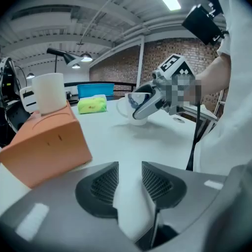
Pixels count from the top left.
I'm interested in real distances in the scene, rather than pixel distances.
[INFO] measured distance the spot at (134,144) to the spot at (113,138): 0.06 m
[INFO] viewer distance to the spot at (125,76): 2.60 m
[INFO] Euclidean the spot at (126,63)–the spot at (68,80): 3.98 m
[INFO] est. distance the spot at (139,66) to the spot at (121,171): 2.63 m
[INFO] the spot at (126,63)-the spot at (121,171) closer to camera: the spot at (121,171)
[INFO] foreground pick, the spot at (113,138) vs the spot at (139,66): the spot at (113,138)
